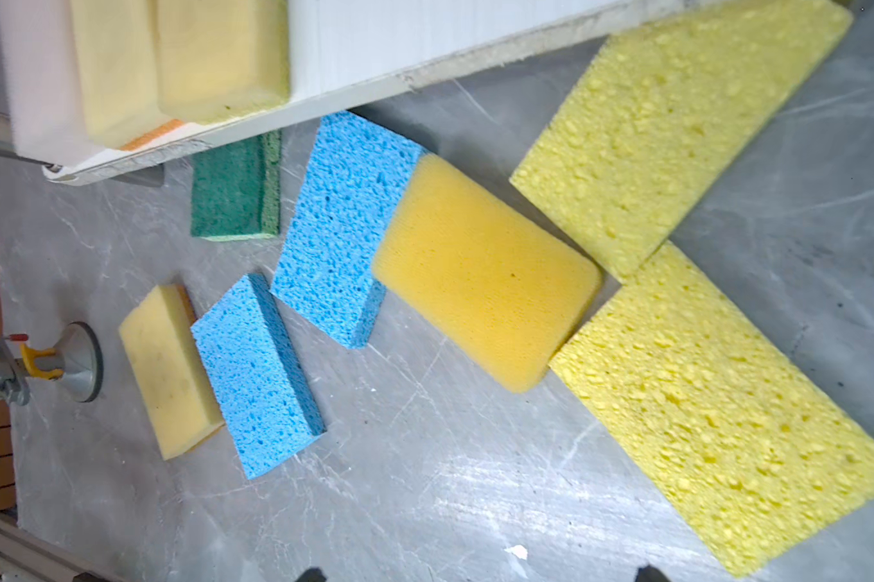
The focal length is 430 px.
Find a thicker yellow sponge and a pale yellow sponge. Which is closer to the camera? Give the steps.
Thicker yellow sponge: pixel (492, 279), depth ≈ 21.3 cm
Pale yellow sponge: pixel (745, 445), depth ≈ 18.1 cm
Comparison: 18.1 < 21.3
Answer: pale yellow sponge
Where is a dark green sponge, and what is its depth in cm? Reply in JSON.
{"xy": [235, 196], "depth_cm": 29.3}
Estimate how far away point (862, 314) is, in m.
0.175
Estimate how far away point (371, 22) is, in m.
0.187
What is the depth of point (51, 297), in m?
0.451
